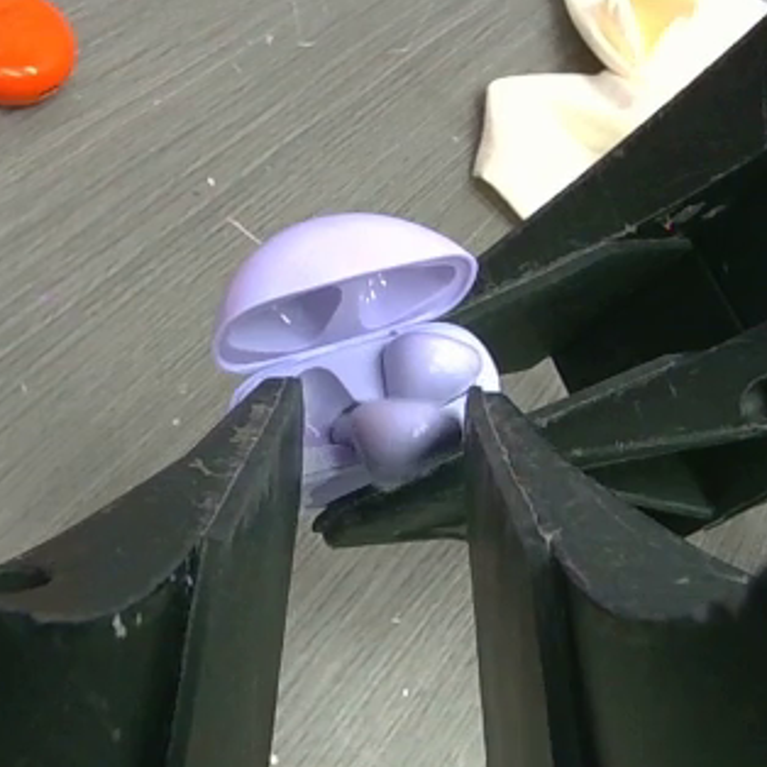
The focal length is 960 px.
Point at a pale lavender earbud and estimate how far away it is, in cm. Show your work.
Pixel: (426, 365)
Edges: (381, 362), (478, 372)
Apparent size = √((478 - 381)² + (372 - 362)²) = 98 px
True size ≈ 1.6 cm
Distance from the camera = focal length · true size / apparent size = 960 · 1.6 / 98 = 15.7 cm
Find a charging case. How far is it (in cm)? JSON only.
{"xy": [338, 284], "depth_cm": 15.0}
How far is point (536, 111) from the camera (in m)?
0.454
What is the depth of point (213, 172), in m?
0.384
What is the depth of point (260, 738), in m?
0.119
